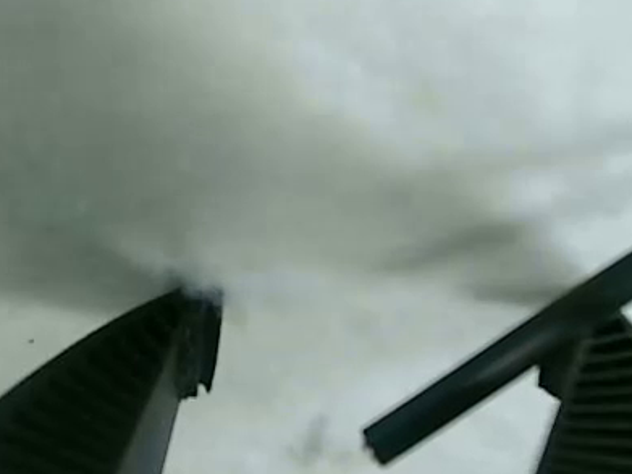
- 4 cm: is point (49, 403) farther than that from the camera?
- Yes.
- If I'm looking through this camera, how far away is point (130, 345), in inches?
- ~4 in.
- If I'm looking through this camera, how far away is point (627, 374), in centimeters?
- ~11 cm.
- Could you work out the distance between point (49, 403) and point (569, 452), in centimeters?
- ~7 cm.
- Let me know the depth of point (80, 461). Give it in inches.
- ~3 in.
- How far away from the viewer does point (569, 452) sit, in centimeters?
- ~10 cm.
